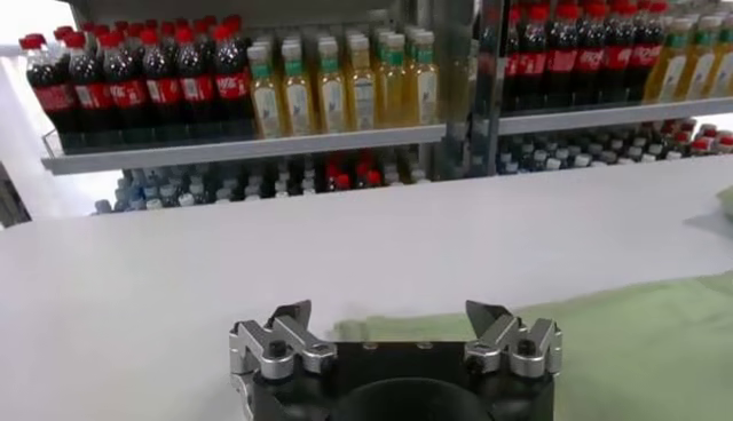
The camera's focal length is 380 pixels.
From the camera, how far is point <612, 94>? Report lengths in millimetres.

927 millimetres.

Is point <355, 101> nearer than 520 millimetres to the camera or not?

No.

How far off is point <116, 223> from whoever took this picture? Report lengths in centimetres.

38.3 centimetres.

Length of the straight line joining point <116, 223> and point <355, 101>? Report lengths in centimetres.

58.2 centimetres.

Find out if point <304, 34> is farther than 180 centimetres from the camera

No.

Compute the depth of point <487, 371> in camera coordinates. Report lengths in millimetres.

163 millimetres.

